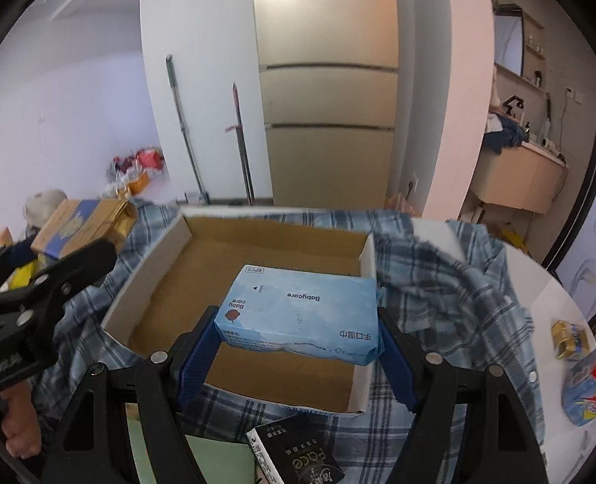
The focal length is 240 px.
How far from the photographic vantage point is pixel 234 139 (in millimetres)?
1422

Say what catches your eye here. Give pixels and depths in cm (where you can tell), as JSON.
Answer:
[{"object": "white worktop", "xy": [535, 275]}, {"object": "small gold packet", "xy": [570, 339]}, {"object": "crumpled blue plaid shirt", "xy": [442, 294], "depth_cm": 21.8}, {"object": "cardboard box", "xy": [233, 255], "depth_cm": 28.7}, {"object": "pale blue Babycare wet-wipe pack", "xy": [301, 312], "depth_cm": 10.1}]

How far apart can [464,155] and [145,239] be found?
125.3cm

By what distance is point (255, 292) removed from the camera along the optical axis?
11.0 cm

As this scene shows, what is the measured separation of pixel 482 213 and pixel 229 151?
1940mm

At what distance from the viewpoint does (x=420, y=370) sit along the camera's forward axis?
65mm

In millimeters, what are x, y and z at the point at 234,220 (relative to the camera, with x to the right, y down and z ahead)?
(-77, -26, 282)

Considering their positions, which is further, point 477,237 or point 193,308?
point 477,237

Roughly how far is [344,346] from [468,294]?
0.596 feet

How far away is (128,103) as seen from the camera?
6.867ft

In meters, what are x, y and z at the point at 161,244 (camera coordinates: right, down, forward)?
(-0.164, 0.002, 0.254)

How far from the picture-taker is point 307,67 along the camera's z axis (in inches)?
27.65

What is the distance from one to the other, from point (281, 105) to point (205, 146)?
2.873ft

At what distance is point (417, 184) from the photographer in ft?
3.960

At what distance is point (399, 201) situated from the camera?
1319 millimetres

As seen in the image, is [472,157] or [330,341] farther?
[472,157]

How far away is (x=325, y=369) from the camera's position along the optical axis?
0.184 m

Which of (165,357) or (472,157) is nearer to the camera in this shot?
(165,357)
